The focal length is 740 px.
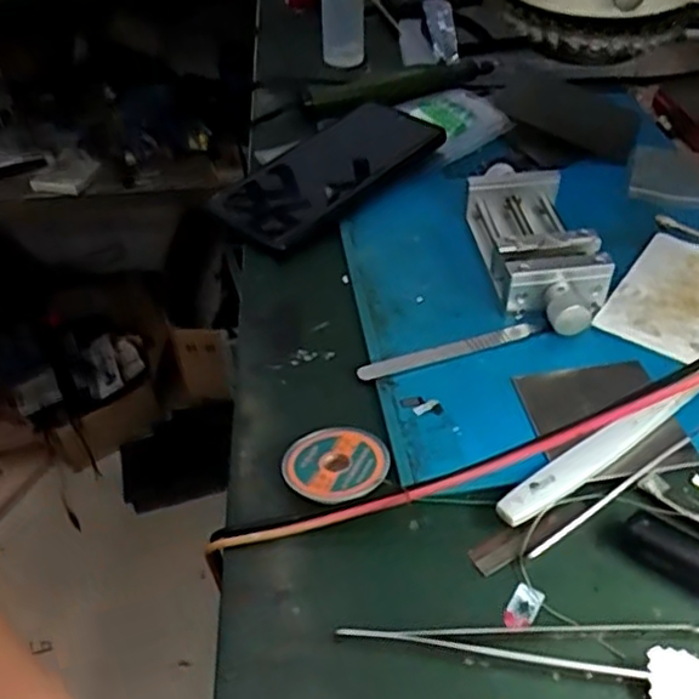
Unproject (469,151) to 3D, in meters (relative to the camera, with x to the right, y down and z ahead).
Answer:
(0.082, -0.137, 0.513)

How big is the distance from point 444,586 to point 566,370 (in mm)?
139

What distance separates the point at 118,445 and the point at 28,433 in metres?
0.15

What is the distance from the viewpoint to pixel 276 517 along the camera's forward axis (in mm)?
310

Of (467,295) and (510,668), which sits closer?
(510,668)

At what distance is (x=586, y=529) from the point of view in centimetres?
30.6

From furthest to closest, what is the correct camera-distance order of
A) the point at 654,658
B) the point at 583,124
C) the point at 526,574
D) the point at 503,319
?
the point at 583,124 > the point at 503,319 > the point at 526,574 > the point at 654,658

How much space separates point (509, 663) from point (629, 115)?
1.481ft

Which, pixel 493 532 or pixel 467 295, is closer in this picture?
pixel 493 532

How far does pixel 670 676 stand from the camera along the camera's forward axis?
25.7cm

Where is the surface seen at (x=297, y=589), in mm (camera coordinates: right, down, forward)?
(-20, 95, 295)

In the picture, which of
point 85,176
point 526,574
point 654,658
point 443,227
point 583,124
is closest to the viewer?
point 654,658

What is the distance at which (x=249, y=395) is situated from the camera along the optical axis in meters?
0.37

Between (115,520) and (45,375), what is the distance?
27.2 centimetres

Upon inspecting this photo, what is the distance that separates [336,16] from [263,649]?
0.51 metres

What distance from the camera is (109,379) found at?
1.28 meters

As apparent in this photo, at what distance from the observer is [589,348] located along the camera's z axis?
0.39m

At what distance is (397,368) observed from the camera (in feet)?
1.23

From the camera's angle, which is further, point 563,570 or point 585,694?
point 563,570

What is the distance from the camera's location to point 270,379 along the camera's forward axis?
0.38 m

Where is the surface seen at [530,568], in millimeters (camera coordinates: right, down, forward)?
(72, 87, 297)

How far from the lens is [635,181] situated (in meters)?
0.48

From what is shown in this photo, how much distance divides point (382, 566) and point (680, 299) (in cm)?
22.6
